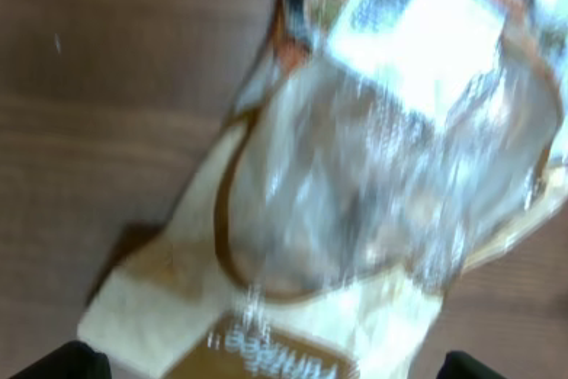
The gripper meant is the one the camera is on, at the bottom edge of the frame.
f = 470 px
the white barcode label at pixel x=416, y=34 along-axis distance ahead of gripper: 9.0 cm.
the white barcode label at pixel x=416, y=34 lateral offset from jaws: 4.9 cm right.
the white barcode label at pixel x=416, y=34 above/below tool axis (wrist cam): 5.4 cm up.
